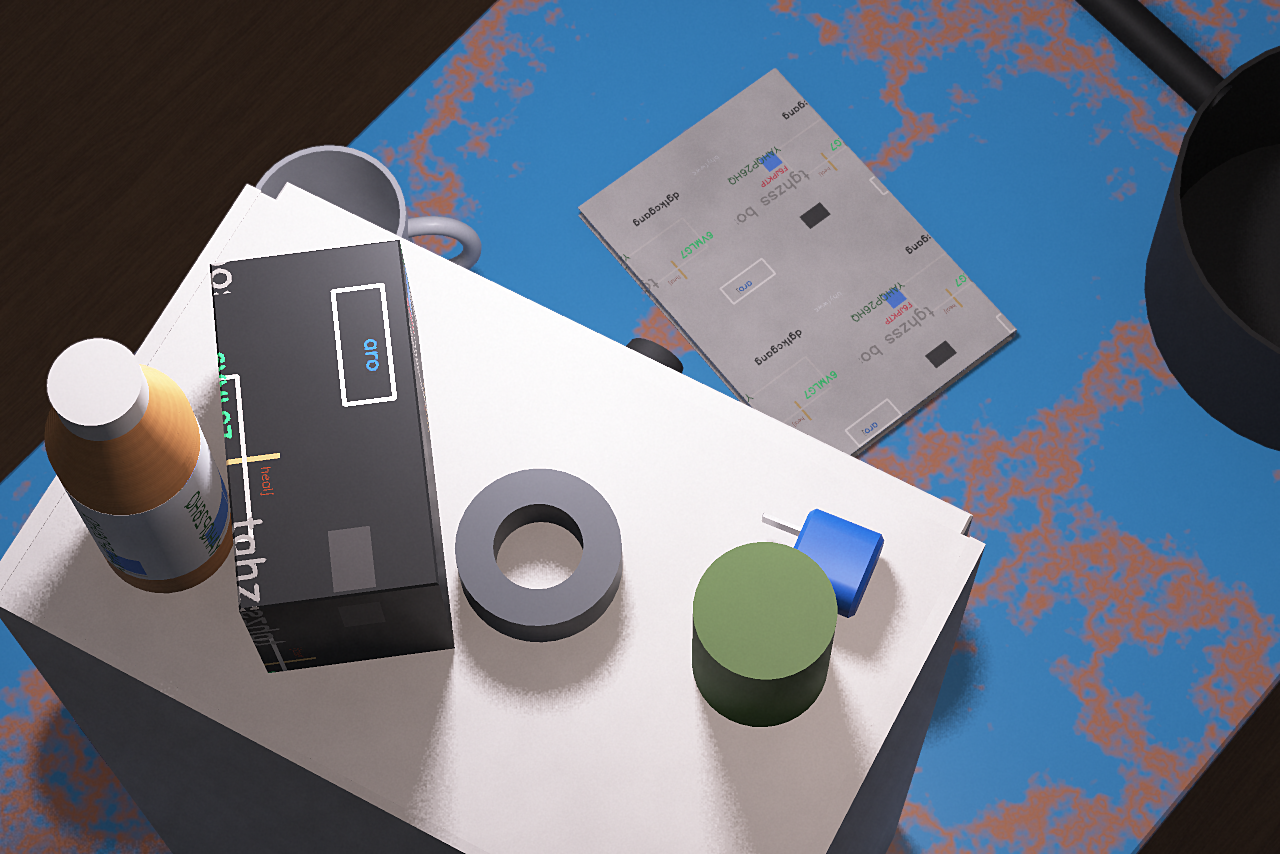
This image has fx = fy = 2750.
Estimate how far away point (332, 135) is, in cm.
239.4
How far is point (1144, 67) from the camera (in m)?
1.572
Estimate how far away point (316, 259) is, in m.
0.958
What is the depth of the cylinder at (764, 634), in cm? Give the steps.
Actual size ≈ 4.7 cm
Edges: (692, 634), (833, 634)
Apparent size = 833 - 692 = 141 px
Distance from the camera = focal length · actual size / apparent size = 2750 · 4.7 / 141 = 91.7 cm
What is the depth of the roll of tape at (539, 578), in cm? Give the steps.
Actual size ≈ 6.2 cm
Edges: (539, 468), (539, 641)
Apparent size = 641 - 468 = 173 px
Distance from the camera = focal length · actual size / apparent size = 2750 · 6.2 / 173 = 98.6 cm
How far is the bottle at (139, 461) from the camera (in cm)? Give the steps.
Actual size ≈ 4.8 cm
Edges: (71, 499), (200, 429)
Apparent size = √((200 - 71)² + (499 - 429)²) = 147 px
Distance from the camera = focal length · actual size / apparent size = 2750 · 4.8 / 147 = 89.8 cm
